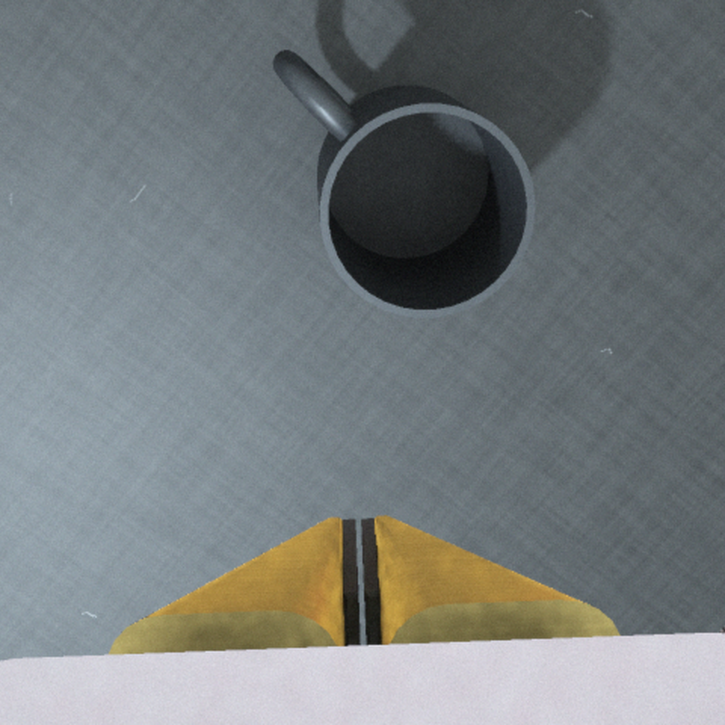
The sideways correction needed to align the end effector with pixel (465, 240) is 2 inches right.
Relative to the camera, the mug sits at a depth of 19 inches.
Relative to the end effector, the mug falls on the right.
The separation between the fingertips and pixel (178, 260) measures 14 inches.
